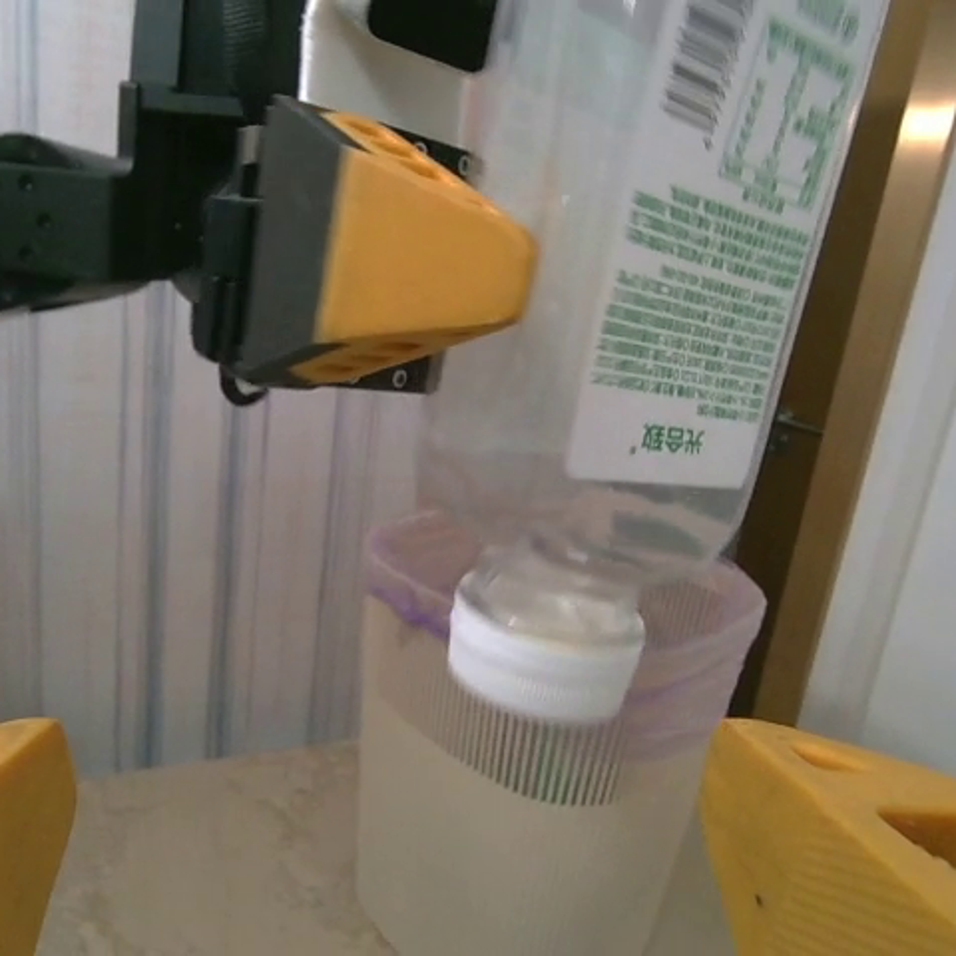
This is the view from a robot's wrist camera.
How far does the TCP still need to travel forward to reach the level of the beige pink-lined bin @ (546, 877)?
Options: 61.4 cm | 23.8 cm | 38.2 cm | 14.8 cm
23.8 cm

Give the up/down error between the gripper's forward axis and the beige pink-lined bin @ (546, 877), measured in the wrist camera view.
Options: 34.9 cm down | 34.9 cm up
34.9 cm down

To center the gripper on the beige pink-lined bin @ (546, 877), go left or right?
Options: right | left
right

